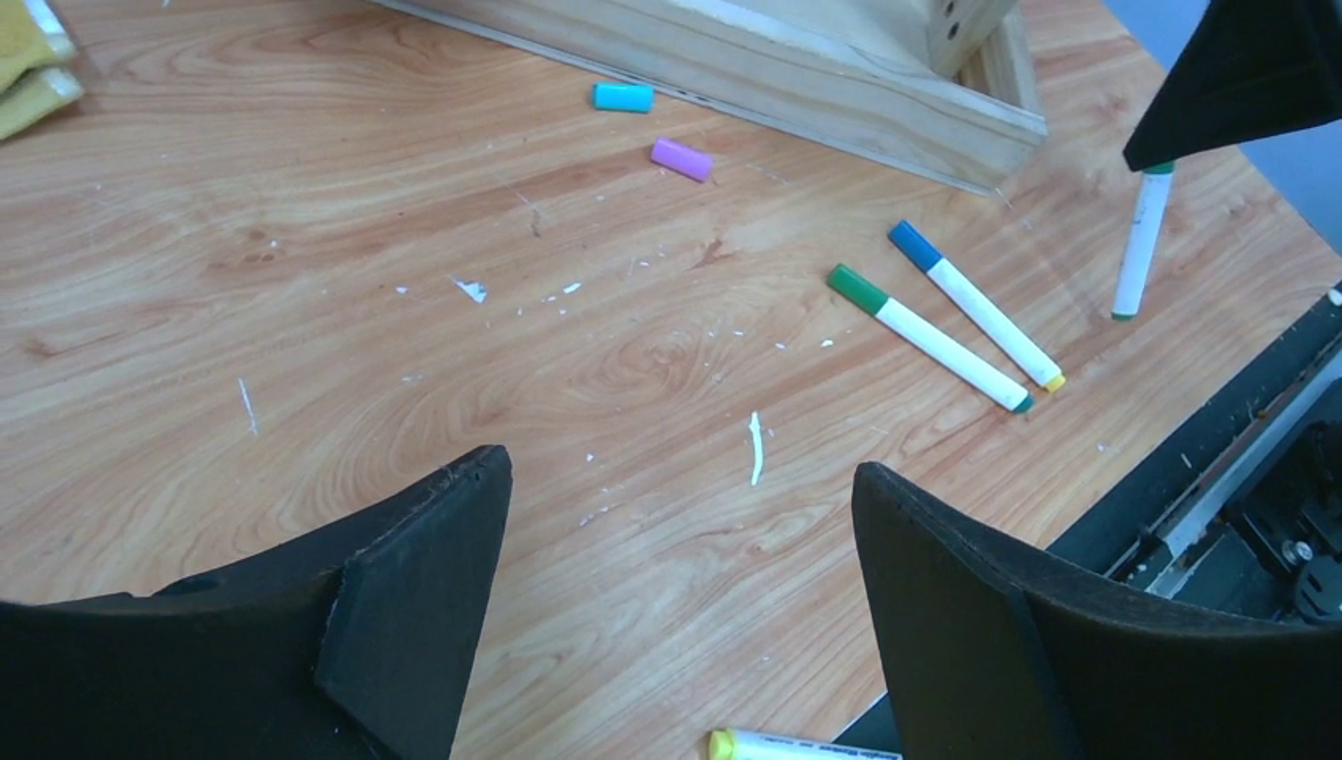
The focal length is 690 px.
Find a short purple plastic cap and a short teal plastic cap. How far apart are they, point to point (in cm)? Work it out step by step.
Short purple plastic cap: pixel (682, 159), depth ≈ 34.3 cm
Short teal plastic cap: pixel (622, 97), depth ≈ 34.8 cm
Gap in the image plane ≈ 4.6 cm
Depth gap = 34.8 - 34.3 = 0.5 cm
Distance = √(gap in the image plane² + depth gap²) = √(4.6² + 0.5²) = 4.6 cm
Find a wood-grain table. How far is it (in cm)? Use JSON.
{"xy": [239, 254], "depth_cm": 26.1}
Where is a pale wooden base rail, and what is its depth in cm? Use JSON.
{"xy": [825, 87], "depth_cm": 36.0}
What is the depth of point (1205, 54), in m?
0.27
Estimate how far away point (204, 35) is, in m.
0.30
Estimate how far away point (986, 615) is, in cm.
8.3
